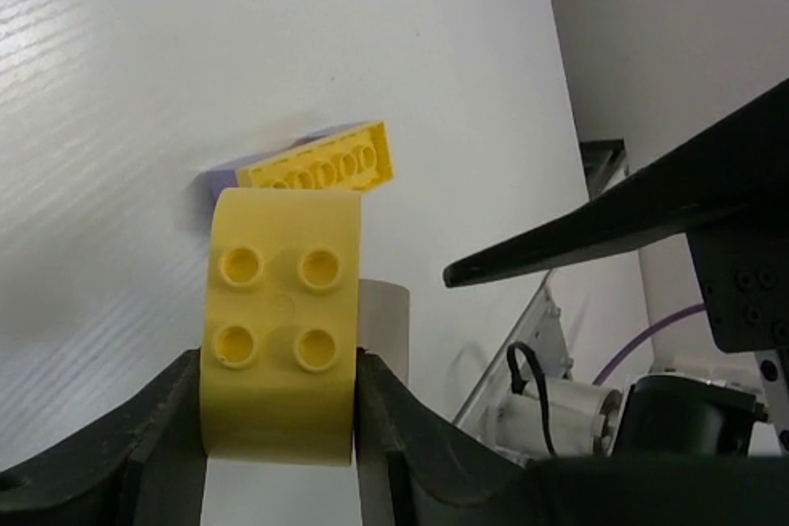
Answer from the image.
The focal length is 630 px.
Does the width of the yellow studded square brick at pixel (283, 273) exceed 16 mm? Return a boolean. True
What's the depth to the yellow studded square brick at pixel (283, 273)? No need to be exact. 129 mm.
